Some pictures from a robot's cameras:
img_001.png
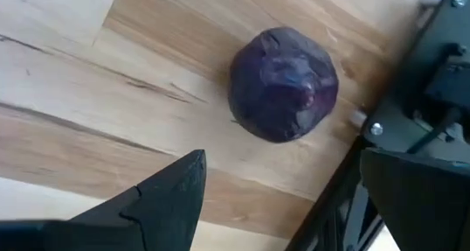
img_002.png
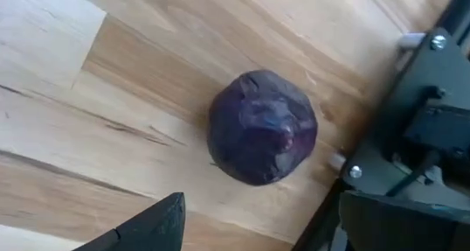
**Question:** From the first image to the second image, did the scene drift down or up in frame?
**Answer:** down

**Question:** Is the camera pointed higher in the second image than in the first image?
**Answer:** yes

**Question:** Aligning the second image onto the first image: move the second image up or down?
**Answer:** up

